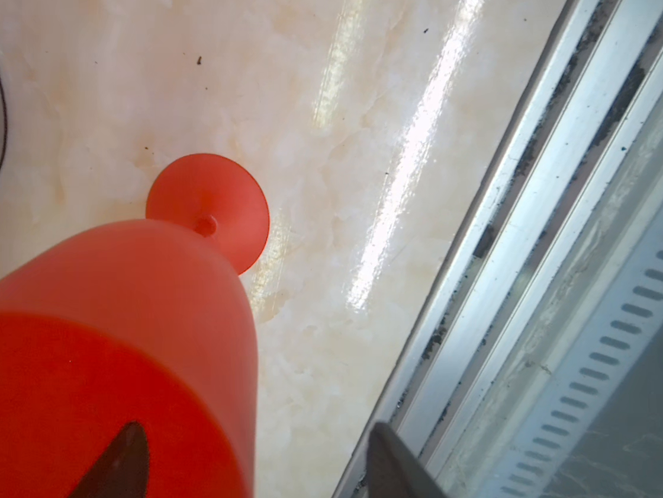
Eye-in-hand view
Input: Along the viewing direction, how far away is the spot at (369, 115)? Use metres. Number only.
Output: 0.217
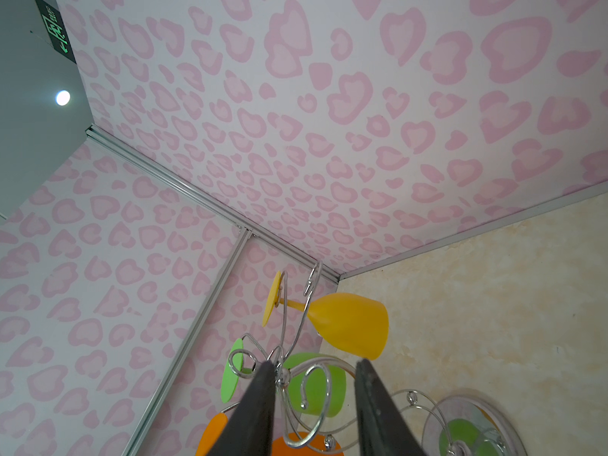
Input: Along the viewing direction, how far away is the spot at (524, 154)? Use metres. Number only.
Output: 0.398
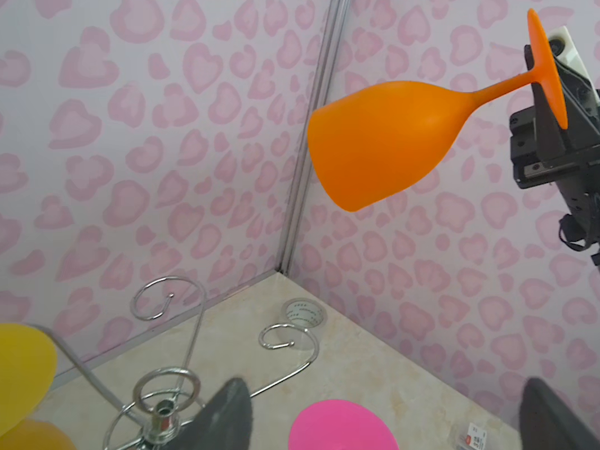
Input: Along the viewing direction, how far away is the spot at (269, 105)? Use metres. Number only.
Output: 0.798
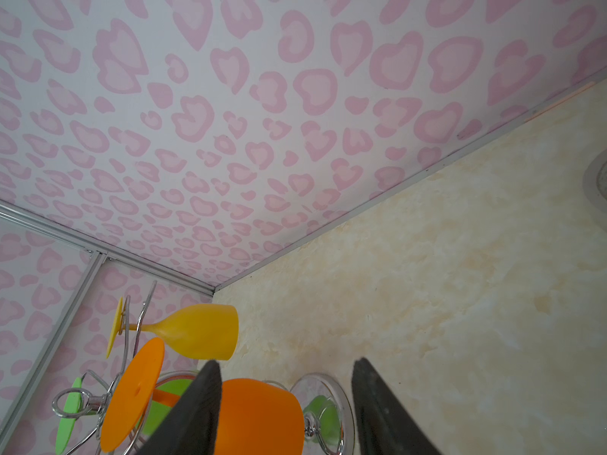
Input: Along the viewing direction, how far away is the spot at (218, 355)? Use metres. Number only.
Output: 0.371
